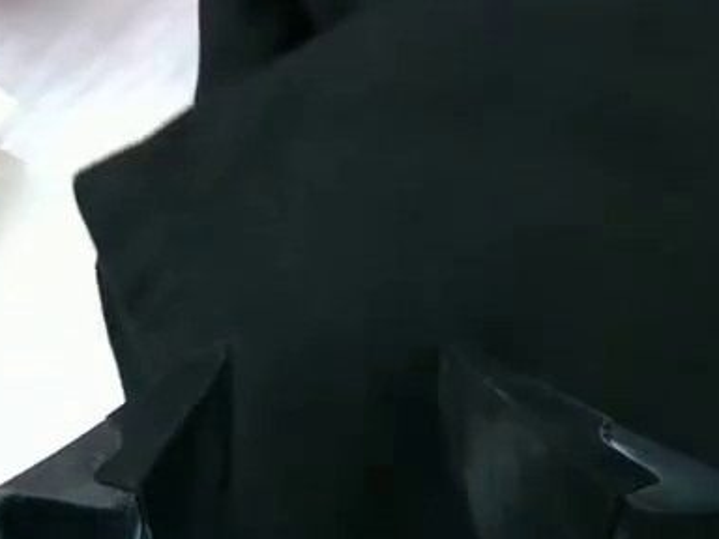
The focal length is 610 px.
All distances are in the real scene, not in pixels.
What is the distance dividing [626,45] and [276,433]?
0.120m

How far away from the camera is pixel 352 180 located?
0.151 metres

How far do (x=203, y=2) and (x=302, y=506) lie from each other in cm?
14.8

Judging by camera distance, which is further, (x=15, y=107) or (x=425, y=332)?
(x=15, y=107)

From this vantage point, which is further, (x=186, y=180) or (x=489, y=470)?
(x=186, y=180)

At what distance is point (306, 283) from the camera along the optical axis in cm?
14.5

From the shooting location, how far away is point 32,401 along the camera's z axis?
17.6cm

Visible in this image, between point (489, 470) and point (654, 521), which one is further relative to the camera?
point (489, 470)

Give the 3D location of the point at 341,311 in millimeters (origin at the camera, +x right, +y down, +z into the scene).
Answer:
(-5, 10, 142)

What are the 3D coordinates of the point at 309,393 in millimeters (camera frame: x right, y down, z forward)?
(-12, 28, 138)

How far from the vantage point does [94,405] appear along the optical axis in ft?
0.562

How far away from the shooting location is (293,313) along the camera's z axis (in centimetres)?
14.4

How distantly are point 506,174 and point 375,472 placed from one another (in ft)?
0.239

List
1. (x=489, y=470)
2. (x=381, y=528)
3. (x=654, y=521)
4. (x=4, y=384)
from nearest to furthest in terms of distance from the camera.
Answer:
(x=654, y=521), (x=489, y=470), (x=381, y=528), (x=4, y=384)

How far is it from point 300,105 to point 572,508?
4.76 inches

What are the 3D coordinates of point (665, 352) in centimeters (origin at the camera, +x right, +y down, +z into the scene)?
(6.0, 1.6, 12.8)

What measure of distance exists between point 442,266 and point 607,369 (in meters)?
0.039

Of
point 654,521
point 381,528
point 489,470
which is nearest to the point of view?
point 654,521

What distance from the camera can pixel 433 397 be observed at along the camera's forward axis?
0.131 meters

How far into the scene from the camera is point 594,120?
0.144 metres

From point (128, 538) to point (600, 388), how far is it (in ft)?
0.333

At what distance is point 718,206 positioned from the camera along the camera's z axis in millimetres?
133

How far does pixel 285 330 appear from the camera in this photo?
0.143 m
